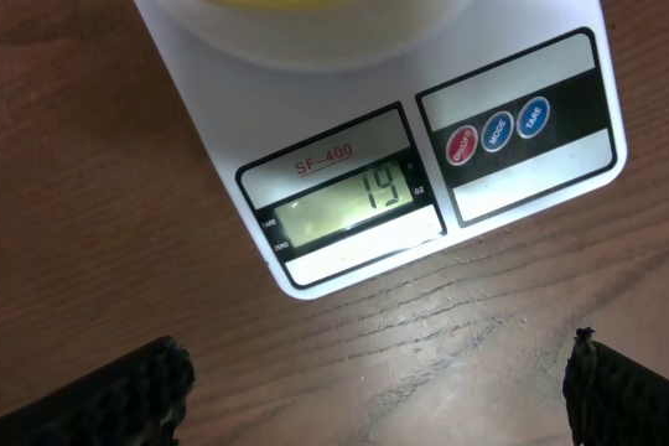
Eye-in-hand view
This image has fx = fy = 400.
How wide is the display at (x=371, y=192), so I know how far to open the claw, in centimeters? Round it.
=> approx. 2 cm
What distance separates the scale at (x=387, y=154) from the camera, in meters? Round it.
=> approx. 0.15 m
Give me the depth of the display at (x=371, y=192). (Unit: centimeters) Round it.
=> approx. 16 cm
